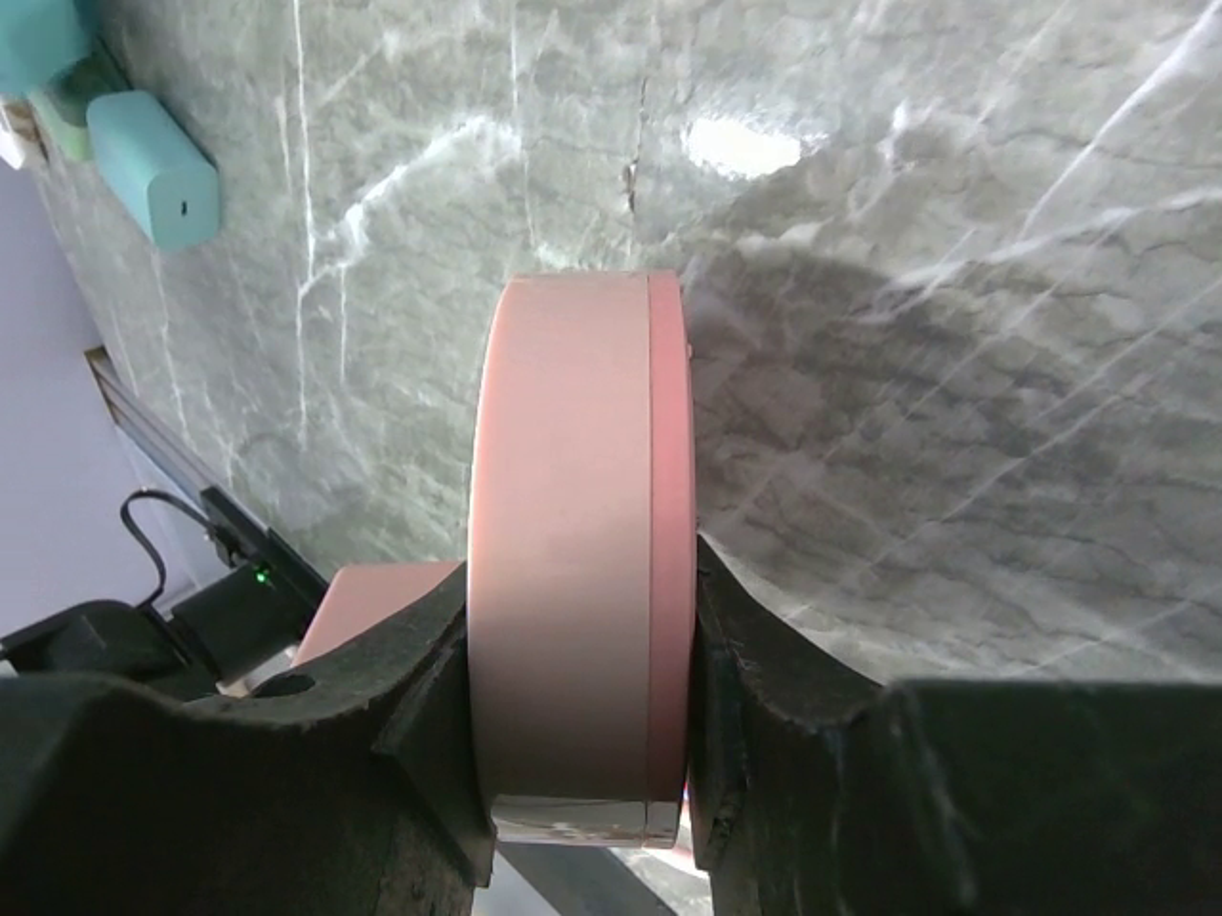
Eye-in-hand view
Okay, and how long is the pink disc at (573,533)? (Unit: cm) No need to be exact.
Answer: 8
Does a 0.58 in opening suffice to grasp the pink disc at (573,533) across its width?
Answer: no
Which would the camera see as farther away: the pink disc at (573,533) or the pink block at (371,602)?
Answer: pink block
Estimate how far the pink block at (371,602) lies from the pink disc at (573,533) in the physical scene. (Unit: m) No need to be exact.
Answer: 0.08
